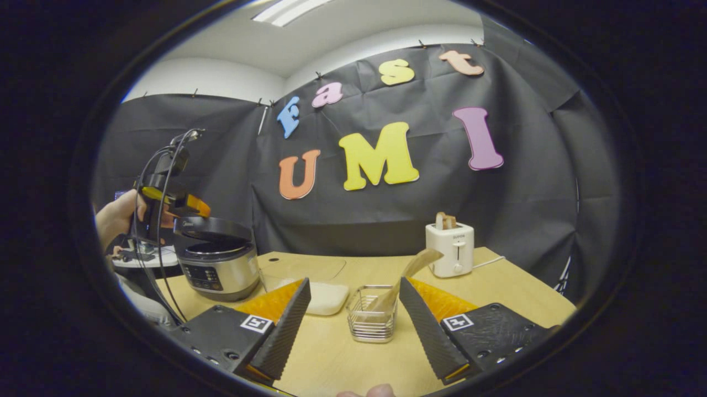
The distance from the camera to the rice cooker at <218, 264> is 34.2 cm.
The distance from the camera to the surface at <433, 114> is 61.0 cm.
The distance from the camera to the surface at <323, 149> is 93.1 cm.
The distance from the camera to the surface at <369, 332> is 23.4 cm.
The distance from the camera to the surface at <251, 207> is 117.5 cm.
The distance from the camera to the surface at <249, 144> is 114.6 cm.
